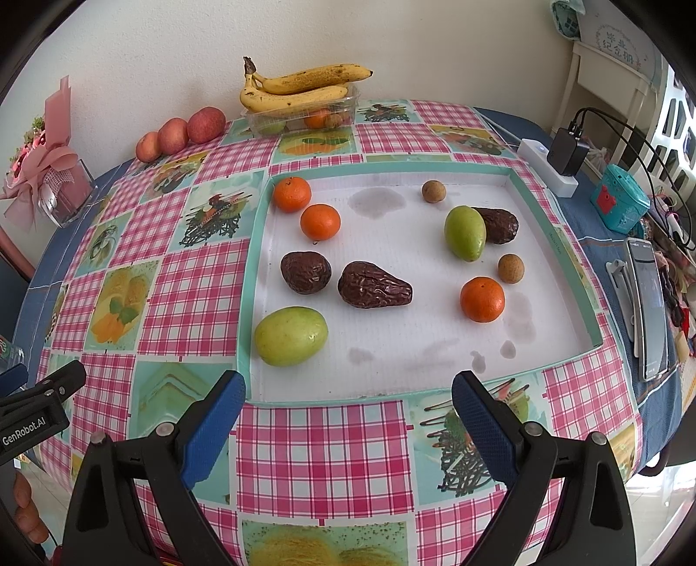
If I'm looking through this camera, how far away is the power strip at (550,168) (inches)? 10.5 inches
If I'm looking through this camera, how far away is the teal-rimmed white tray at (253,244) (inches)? 8.6 inches
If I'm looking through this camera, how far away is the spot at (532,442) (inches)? 2.3 inches
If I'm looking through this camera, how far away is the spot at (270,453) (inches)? 6.3 inches
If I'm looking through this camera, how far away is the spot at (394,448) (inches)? 6.2 inches
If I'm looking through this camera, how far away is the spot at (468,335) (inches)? 7.5 inches
